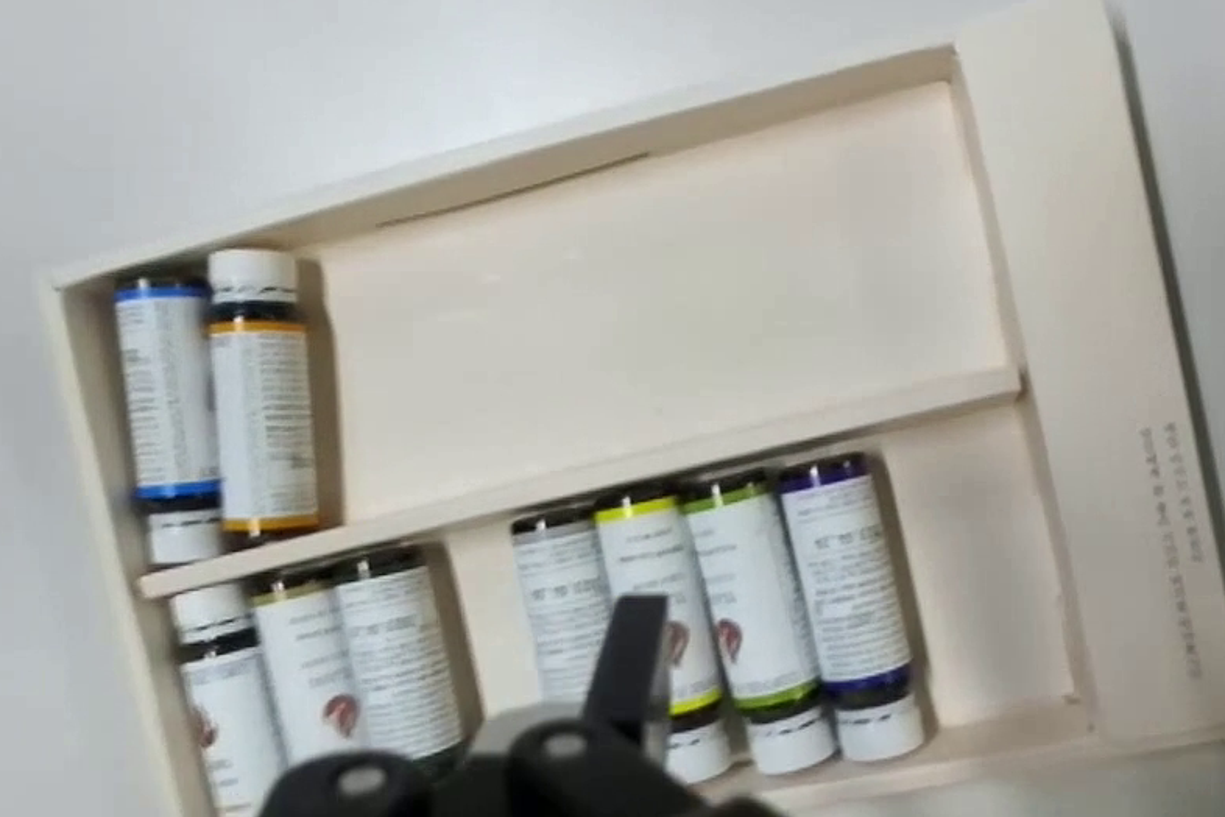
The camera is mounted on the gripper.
<question>Toward which side of the frame must the container at (x=731, y=510) be moved to get to the bottle at (x=259, y=357)? Say left or right.</question>
<answer>Left</answer>
<question>Is the container at (x=731, y=510) more than 58 mm in width?</question>
<answer>No</answer>
<question>Which is it in the photo: is the container at (x=731, y=510) up or down from the bottle at (x=259, y=357)?</question>
<answer>Down</answer>
